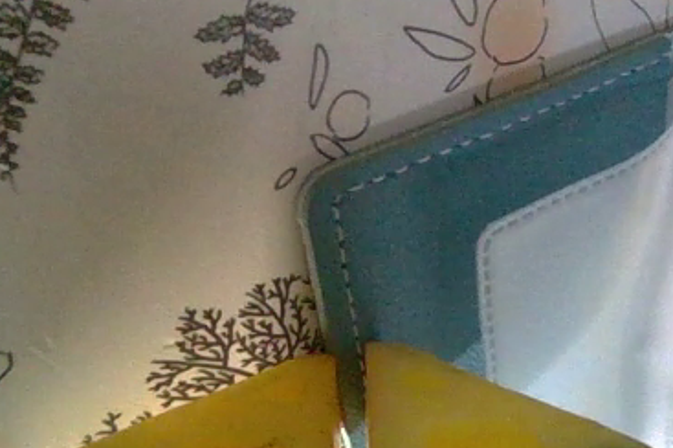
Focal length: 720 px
Suppose a sheet of paper hides the photo's left half. Would most of the card holder near (442,210) be hidden?
no
Where would you grab the pale inner pocket near (582,285), its right or left side, to pull it out toward the nearest side edge of the image?
right
